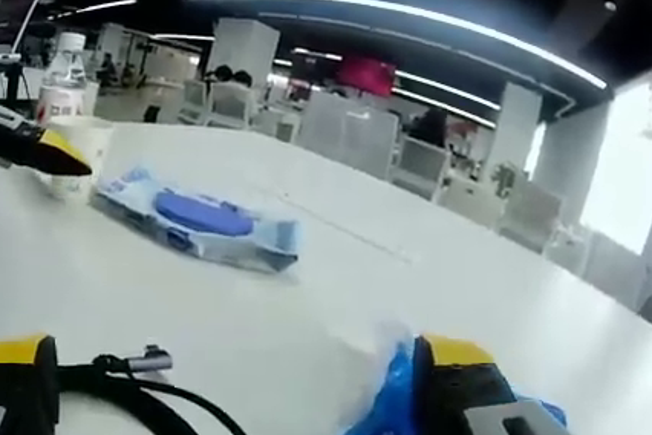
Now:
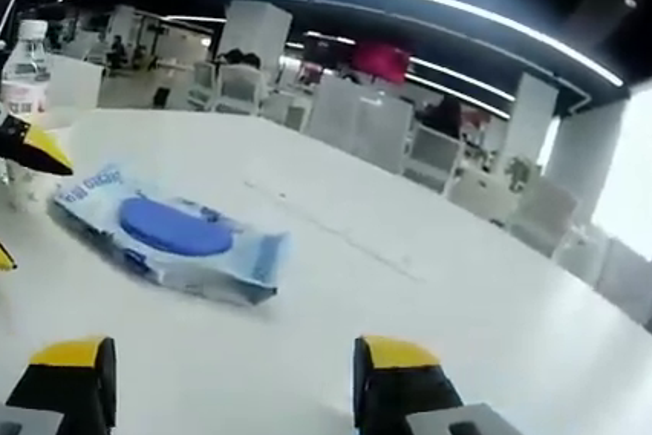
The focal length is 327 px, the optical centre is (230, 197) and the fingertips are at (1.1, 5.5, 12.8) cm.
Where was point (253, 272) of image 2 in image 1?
[276, 246]
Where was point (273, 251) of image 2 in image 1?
[289, 233]
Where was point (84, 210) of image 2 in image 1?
[127, 199]
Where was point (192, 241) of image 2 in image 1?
[221, 224]
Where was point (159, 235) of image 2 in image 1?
[194, 219]
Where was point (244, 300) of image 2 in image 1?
[270, 269]
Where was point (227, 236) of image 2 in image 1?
[248, 222]
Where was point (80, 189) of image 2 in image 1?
[118, 183]
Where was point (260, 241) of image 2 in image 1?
[276, 226]
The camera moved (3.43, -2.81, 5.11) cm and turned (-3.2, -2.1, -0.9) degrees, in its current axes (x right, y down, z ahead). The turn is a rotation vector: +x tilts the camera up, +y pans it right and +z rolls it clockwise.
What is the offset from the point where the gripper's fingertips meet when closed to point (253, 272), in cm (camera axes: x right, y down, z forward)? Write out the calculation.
Same point in image 1: (276, 246)
Lens distortion: small
Without the rotation = (276, 246) rotated by (3.2, 2.1, 0.9) degrees = (287, 228)
Parallax in y = 228 - 272 = -44 px
Pixels from centre = 228 - 197 = 31 px
Depth = (focal length · move down - pixels from centre · move ahead) / parallax = (327 · (-2.81) - 31 · 5.11) / (-44) = (-918.87 - 158.41) / (-44) = -1077.28 / (-44) = 24.5 cm
Right of the camera = (x - centre x) · depth / focal length = (253 - 230) · 24.5 / 327 = 1.7 cm
Down from the camera = (y - centre y) · depth / focal length = (272 - 197) · 24.5 / 327 = 5.6 cm
From the fingertips = (right, down, depth) - fingertips = (1.7, 5.6, 24.5) - (1.1, 5.5, 12.8) = (0.6, 0.1, 11.7) cm
If I closed now, would that point be between the fingertips? no
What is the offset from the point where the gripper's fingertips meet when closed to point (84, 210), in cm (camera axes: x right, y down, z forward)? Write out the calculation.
Same point in image 1: (127, 199)
Lens distortion: too large to triangulate
Depth by eye ≈ 26.5 cm
Right of the camera ≈ -12.7 cm
Down from the camera ≈ 1.1 cm
From the fingertips = (right, down, depth) - fingertips = (-12.7, 1.1, 26.5) - (1.1, 5.5, 12.8) = (-13.8, -4.4, 13.7) cm
If I closed now, would that point be between the fingertips? no
